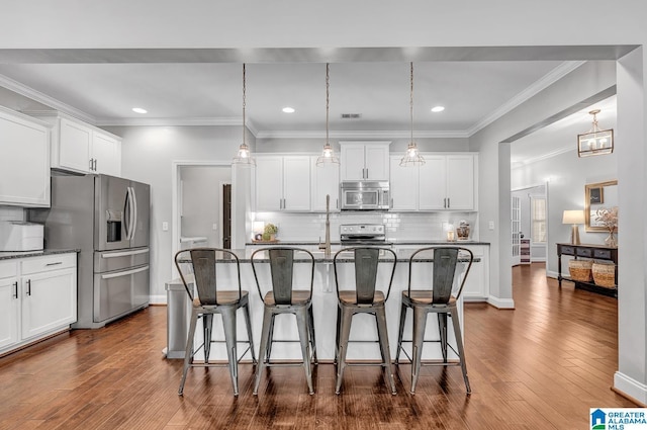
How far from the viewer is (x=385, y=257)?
2.95 m

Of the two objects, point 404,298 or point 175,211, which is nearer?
point 404,298

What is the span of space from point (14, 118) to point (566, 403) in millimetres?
5258

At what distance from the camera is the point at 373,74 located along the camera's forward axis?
3.79 m

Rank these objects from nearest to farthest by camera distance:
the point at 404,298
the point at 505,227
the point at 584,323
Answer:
1. the point at 404,298
2. the point at 584,323
3. the point at 505,227

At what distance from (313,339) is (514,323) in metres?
2.72

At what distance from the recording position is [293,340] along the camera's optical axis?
304cm

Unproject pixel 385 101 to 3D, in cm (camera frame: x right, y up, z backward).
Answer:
(79, 143, -463)

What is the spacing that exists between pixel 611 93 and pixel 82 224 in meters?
5.38

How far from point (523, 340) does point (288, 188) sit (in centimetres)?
372

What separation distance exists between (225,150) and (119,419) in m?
3.81

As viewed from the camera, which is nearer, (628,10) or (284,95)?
(628,10)

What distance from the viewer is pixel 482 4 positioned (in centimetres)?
239

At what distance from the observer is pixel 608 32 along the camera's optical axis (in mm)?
2375

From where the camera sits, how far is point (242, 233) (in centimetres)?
549

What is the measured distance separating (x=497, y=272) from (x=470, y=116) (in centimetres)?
226

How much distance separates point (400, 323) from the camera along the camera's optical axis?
2.96m

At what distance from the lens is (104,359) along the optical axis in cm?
319

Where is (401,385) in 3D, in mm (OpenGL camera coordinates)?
(567, -1236, -2650)

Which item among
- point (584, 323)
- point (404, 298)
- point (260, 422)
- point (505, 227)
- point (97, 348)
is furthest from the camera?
point (505, 227)

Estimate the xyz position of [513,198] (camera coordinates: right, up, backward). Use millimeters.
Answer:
(5442, 464, -10516)

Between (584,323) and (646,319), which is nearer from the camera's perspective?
(646,319)

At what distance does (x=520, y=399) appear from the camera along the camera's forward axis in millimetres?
2451
